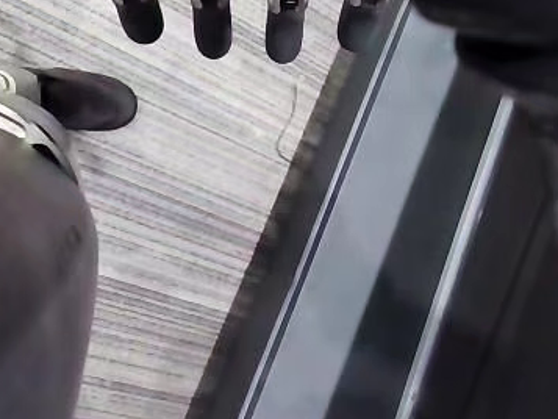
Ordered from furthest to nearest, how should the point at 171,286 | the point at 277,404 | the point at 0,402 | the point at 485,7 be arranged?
1. the point at 171,286
2. the point at 277,404
3. the point at 0,402
4. the point at 485,7

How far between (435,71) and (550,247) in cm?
28.2

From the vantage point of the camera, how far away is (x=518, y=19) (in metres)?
0.063

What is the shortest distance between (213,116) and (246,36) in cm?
11.0

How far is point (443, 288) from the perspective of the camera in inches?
24.48

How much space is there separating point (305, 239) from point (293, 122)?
6.74 inches

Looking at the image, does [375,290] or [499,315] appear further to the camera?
[499,315]

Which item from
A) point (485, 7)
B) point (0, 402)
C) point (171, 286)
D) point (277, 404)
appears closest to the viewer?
point (485, 7)

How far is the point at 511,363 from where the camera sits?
2.066ft

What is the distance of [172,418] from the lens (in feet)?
2.109

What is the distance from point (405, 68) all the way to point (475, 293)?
1.014 feet

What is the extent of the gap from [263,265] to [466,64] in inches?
22.79

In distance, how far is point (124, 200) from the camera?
1.865 feet

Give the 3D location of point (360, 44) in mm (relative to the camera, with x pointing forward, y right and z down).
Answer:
(157, 28, -56)

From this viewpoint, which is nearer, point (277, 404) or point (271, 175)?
point (277, 404)

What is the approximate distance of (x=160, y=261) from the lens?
599 mm

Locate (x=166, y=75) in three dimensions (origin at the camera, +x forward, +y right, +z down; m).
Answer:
(0.559, -0.136, -0.162)

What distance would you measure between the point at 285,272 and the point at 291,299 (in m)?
0.041

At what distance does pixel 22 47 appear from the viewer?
1.627 ft

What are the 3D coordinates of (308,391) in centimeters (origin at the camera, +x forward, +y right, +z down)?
(56.4, 3.3, 20.4)

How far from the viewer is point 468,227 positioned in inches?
24.59

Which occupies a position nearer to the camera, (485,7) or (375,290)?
(485,7)

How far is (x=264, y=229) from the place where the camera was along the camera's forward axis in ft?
2.108
